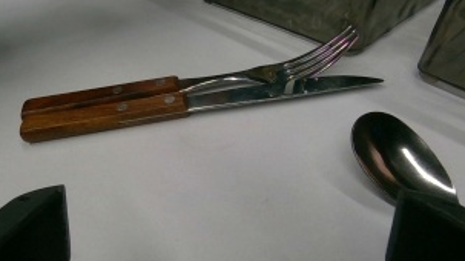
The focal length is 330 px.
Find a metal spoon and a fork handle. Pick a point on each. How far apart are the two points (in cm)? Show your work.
Metal spoon: pixel (399, 163), depth ≈ 13.2 cm
Fork handle: pixel (146, 88), depth ≈ 19.7 cm
Gap across the image ≈ 11.9 cm
Depth gap = 19.7 - 13.2 = 6.5 cm
Total distance = sqrt(gap across the image^2 + depth gap^2) = sqrt(11.9^2 + 6.5^2) = 13.6 cm
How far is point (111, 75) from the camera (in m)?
0.229
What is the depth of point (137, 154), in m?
0.177
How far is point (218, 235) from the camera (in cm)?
13.9
